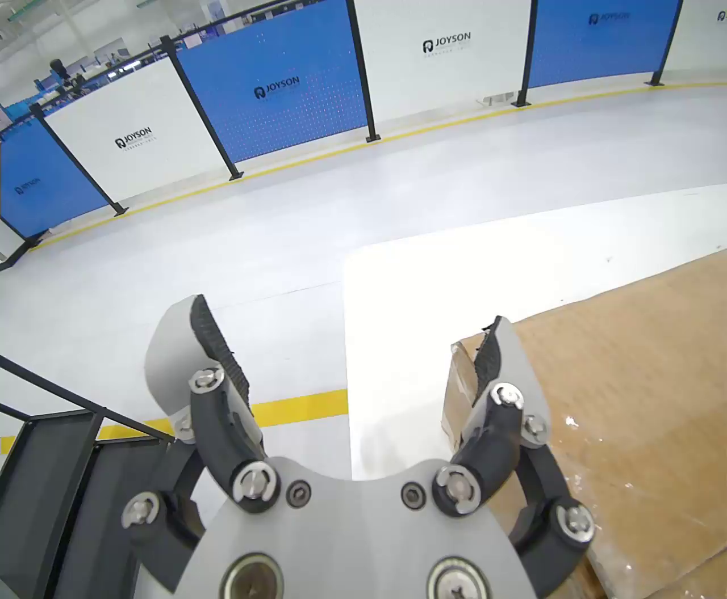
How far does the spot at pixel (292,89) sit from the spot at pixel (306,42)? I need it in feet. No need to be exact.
1 ft.
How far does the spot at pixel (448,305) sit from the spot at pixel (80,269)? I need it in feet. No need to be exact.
10 ft.
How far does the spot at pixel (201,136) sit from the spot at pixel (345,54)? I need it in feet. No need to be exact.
5 ft.
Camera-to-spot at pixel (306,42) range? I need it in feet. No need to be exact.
7 ft.
